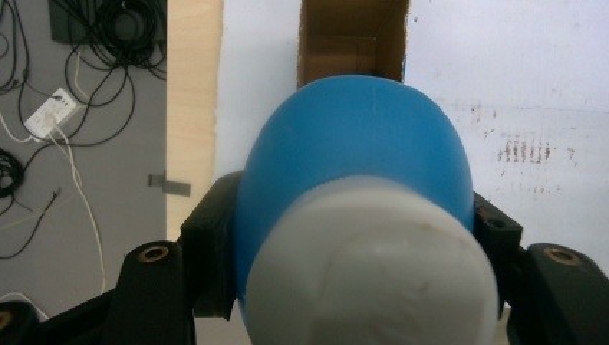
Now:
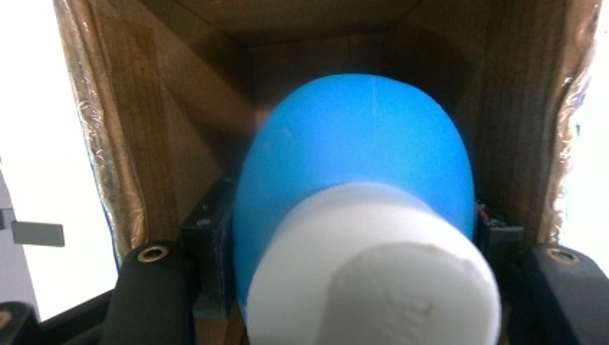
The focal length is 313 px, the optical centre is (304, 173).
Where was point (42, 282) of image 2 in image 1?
[172, 217]
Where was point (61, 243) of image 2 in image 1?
[188, 195]
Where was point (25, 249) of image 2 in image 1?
[167, 197]
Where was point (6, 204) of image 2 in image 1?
[163, 170]
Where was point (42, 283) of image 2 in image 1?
[172, 218]
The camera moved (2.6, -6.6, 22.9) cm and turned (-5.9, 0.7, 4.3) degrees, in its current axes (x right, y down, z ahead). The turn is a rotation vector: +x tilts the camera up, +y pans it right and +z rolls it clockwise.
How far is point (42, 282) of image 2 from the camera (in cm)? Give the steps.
Same point in image 1: (172, 217)
Lens distortion: small
Corrected for the turn = (172, 217) rotated by (5.9, -0.7, -4.3) degrees = (171, 194)
Disparity in x = 171 - 42 = 129 px
Pixels from centre = 171 - 304 = -133 px
Depth = (focal length * move right - pixels from centre * move ahead) / disparity = (313 * 2.6 - (-133) * 22.9) / 129 = (813.8 - (-3045.7)) / 129 = 3859.5 / 129 = 29.9 cm
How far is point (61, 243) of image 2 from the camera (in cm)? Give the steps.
Same point in image 1: (188, 195)
Lens distortion: small
Corrected for the turn = (188, 195) rotated by (5.9, -0.7, -4.3) degrees = (185, 172)
Disparity in x = 185 - 61 = 124 px
Pixels from centre = 185 - 304 = -119 px
Depth = (focal length * move right - pixels from centre * move ahead) / disparity = (313 * 2.6 - (-119) * 22.9) / 124 = (813.8 - (-2725.1)) / 124 = 3538.9 / 124 = 28.5 cm
